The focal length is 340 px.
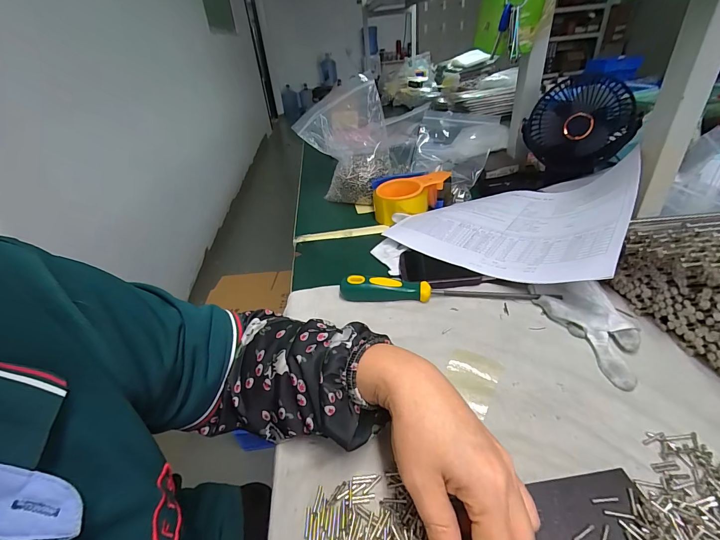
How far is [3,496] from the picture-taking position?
139mm

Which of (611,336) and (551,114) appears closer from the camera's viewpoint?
(611,336)

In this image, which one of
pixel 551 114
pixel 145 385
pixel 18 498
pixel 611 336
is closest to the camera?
pixel 18 498

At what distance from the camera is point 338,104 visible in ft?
2.022

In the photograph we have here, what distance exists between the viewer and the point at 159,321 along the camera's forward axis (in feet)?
0.786

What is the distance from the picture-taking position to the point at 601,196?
0.424 metres

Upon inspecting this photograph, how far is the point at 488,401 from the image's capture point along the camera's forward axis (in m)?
0.296

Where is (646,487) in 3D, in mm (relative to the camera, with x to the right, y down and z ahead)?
(194, 148, 233)

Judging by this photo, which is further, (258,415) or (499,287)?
(499,287)

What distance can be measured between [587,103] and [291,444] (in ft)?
2.074

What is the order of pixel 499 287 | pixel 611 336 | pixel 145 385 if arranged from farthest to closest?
pixel 499 287 > pixel 611 336 > pixel 145 385

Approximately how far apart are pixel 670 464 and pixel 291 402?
0.276 metres

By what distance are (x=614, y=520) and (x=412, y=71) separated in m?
2.262

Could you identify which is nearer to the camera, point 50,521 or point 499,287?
point 50,521

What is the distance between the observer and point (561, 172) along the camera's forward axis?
636 mm

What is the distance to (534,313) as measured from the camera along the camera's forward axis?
1.253 feet

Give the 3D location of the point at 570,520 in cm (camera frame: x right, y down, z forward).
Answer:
(13.6, 16.1, 22.1)

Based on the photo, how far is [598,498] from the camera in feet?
0.753

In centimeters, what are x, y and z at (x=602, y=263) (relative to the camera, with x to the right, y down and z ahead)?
(23.2, -0.6, 32.9)

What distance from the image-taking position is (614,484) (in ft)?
0.777

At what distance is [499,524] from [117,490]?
0.198m

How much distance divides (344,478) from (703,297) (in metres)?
0.345

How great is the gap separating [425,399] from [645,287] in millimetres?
303
